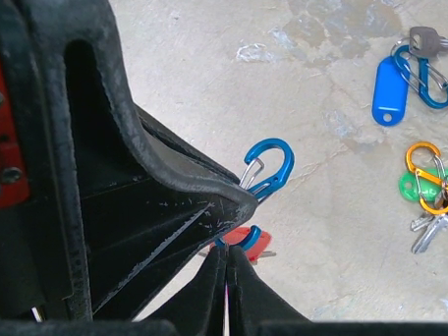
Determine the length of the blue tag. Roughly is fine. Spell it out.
Four centimetres.

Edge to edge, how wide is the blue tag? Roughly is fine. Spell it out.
Two centimetres.

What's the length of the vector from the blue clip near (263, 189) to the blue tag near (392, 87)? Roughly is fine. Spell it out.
Sixteen centimetres.

